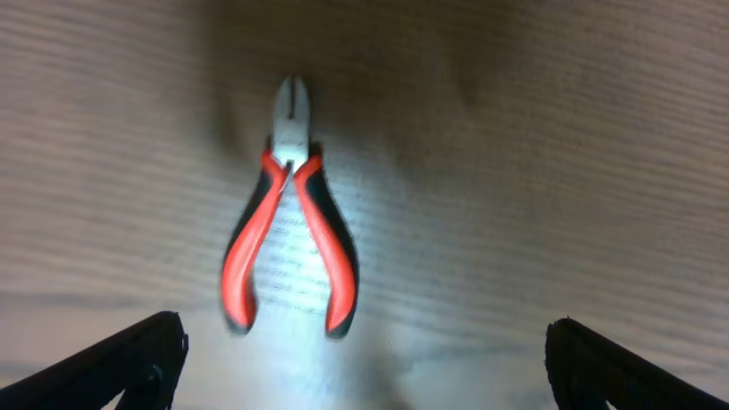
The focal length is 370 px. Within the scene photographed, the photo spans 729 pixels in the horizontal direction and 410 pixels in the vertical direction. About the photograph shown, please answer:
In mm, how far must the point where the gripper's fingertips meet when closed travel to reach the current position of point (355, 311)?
79

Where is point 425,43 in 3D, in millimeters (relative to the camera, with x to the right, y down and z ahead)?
(22, -61, 138)

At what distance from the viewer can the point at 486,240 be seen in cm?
16.4

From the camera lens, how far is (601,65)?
0.469 feet

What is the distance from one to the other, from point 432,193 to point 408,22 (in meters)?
0.067

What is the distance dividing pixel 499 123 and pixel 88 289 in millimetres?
193

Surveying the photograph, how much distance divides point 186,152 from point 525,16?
0.460 feet

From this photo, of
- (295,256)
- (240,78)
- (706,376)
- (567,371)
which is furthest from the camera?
(706,376)

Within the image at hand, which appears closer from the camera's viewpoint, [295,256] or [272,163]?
[272,163]

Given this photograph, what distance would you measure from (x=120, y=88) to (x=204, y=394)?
14.8 centimetres

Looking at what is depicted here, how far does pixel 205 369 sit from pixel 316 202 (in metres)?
0.107

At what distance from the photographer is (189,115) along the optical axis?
14.3 centimetres

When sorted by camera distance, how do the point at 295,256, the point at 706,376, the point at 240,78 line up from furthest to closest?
the point at 706,376 → the point at 295,256 → the point at 240,78

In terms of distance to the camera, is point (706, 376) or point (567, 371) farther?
point (706, 376)

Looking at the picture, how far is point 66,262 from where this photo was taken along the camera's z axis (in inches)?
6.30

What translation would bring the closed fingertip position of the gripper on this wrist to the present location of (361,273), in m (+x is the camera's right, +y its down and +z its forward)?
(-0.002, -0.003, 0.071)

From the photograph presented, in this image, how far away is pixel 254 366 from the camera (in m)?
0.181

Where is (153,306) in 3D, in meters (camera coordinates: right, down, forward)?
(-0.098, 0.046, 0.168)

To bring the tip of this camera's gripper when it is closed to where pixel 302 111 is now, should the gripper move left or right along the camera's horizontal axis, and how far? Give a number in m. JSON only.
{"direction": "left", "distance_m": 0.023}

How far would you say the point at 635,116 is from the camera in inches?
5.89

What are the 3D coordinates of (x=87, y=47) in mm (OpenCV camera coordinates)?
(-102, -58, 134)

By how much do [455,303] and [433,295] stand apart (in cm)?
1.2

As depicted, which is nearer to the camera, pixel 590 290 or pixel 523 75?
pixel 523 75

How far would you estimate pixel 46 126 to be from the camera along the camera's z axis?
0.142 m

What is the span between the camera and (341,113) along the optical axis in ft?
0.474

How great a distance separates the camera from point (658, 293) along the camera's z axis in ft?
0.581

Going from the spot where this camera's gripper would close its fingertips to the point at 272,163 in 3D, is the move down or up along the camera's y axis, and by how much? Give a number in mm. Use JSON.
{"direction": "up", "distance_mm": 50}
